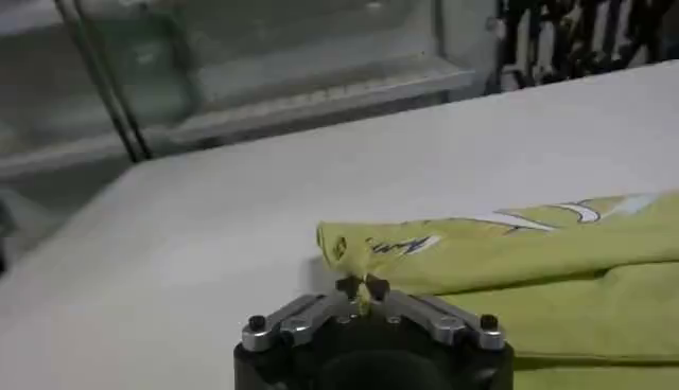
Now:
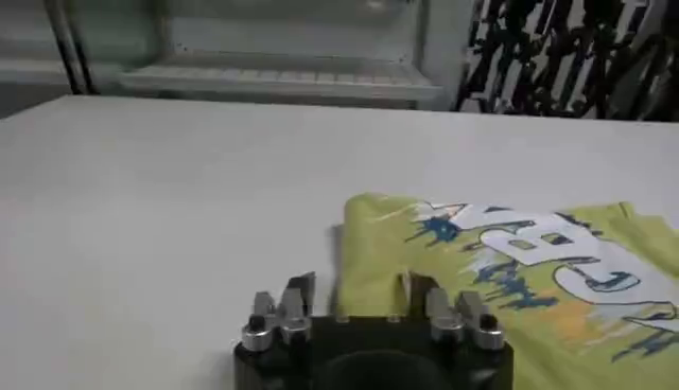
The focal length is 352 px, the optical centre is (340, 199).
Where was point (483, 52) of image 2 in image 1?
[507, 23]
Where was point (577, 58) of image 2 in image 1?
[614, 3]
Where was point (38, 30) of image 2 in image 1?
[90, 110]
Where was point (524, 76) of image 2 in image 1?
[561, 36]
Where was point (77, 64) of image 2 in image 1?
[131, 132]
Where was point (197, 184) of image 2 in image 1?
[288, 222]
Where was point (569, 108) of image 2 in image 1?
[615, 56]
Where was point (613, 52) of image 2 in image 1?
out of view
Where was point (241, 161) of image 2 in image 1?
[318, 190]
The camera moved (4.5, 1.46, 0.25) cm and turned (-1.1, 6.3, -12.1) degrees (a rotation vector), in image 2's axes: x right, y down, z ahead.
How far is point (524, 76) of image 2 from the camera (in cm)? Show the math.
Same point in image 1: (561, 36)
Lens distortion: small
Corrected for the turn = (561, 36) rotated by (1.1, -6.3, 12.1) degrees = (539, 82)
Disparity in x = 539 - 524 = 15 px
Pixels from centre = 539 - 340 = 199 px
Depth = (focal length · move right - pixels from centre · move ahead) / disparity = (352 · 4.5 - 199 · 0.25) / 15 = (1584 - 49.75) / 15 = 1534.25 / 15 = 102.3 cm
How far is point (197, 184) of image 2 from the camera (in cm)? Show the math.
Same point in image 1: (288, 222)
Lens distortion: small
Corrected for the turn = (288, 222) rotated by (1.1, -6.3, 12.1) degrees = (245, 200)
Disparity in x = 245 - 197 = 48 px
Pixels from centre = 245 - 340 = -95 px
Depth = (focal length · move right - pixels from centre · move ahead) / disparity = (352 · 4.5 - (-95) · 0.25) / 48 = (1584 - (-23.75)) / 48 = 1607.75 / 48 = 33.5 cm
